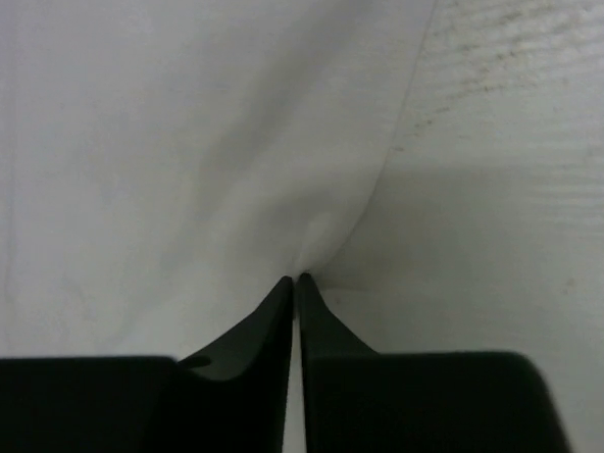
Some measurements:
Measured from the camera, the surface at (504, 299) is 124 millimeters away.
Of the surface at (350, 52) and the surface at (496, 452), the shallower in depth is the surface at (496, 452).
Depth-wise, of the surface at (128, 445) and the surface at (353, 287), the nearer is the surface at (128, 445).
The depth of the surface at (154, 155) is 169 millimeters.
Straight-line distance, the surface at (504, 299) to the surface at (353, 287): 50 millimeters.
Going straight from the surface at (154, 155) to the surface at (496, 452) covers 167 millimeters.
